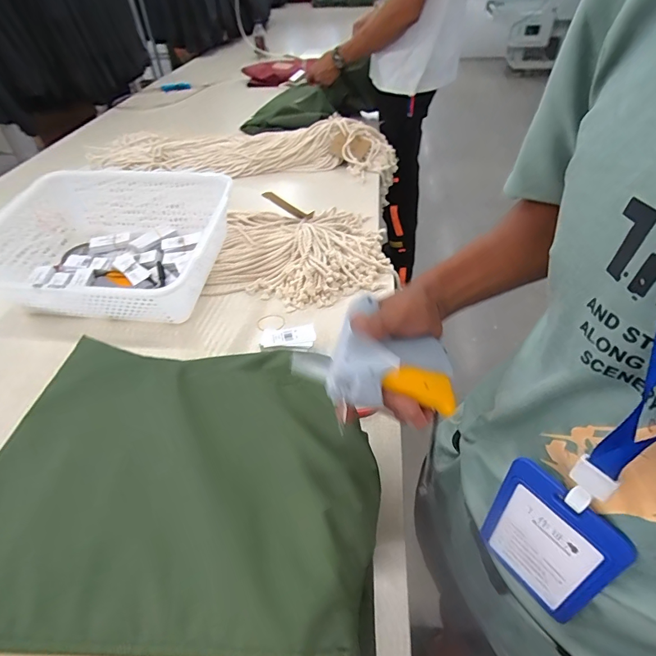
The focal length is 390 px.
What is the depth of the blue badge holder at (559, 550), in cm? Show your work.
Edge pixels: (511, 465), (620, 574)
True size ≈ 9.8 cm
Apparent size = √((620 − 511)² + (574 − 465)²) = 154 px
Depth = focal length × true size / apparent size = 390 × 9.8 / 154 = 24.8 cm
